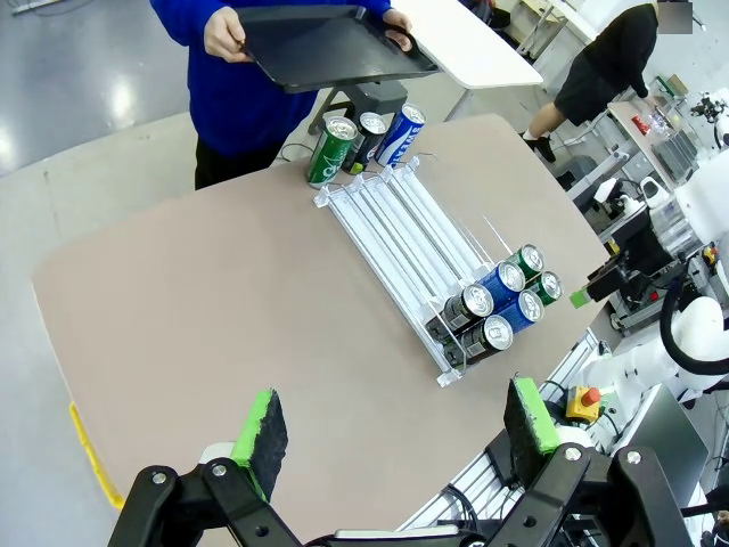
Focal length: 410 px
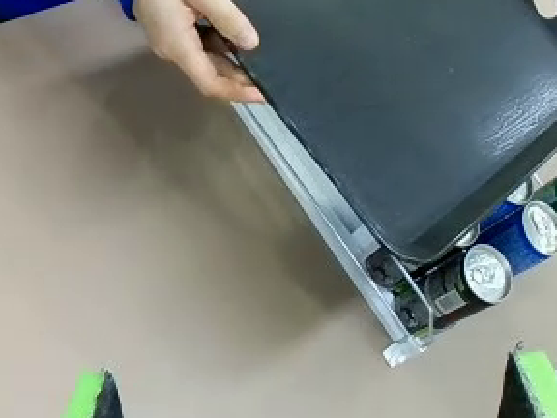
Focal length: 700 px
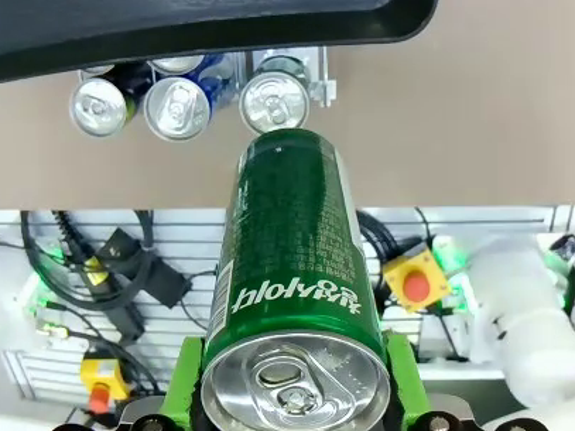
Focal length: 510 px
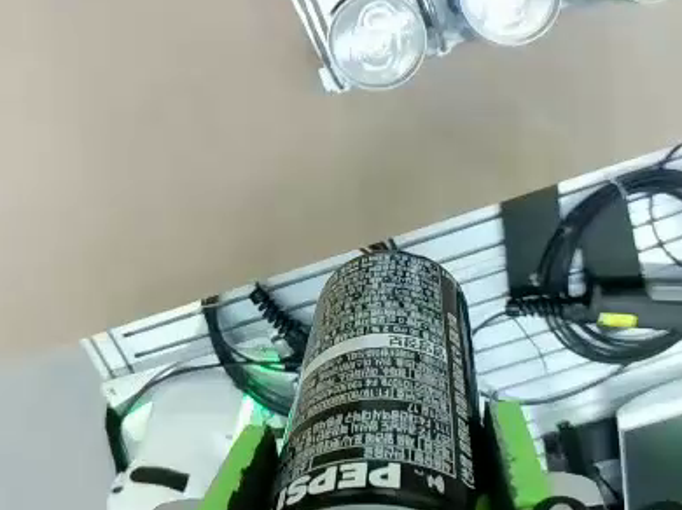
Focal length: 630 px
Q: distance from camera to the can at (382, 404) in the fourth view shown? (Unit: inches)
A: 5.2 inches
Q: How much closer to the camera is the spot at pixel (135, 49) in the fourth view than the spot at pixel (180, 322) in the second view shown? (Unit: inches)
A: 5.0 inches
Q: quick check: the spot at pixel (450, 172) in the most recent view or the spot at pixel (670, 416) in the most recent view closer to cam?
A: the spot at pixel (450, 172) in the most recent view
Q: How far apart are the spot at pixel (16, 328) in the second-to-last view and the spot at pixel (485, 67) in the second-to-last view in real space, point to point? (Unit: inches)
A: 29.7 inches
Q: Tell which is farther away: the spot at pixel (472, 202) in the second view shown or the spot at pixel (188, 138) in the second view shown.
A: the spot at pixel (188, 138) in the second view shown
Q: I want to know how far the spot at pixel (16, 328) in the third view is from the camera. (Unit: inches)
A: 28.7 inches
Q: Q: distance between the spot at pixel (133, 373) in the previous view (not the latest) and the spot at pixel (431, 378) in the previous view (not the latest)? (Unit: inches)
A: 20.5 inches
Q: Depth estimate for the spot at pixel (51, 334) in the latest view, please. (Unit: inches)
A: 22.2 inches
